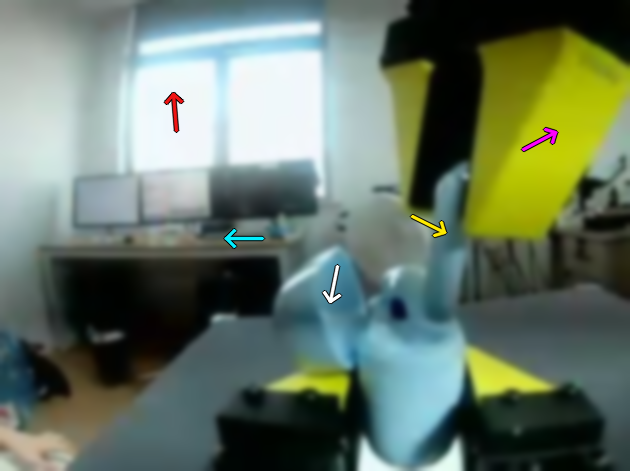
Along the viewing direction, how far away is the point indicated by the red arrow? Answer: approx. 2.95 meters
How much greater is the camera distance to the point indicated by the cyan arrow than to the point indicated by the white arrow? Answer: approx. 2.25 meters
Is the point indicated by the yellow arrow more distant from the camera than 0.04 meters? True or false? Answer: true
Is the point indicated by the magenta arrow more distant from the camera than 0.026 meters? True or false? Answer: true
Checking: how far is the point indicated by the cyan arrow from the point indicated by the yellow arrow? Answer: approx. 2.33 meters
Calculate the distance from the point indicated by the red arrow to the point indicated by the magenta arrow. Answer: approx. 3.26 meters
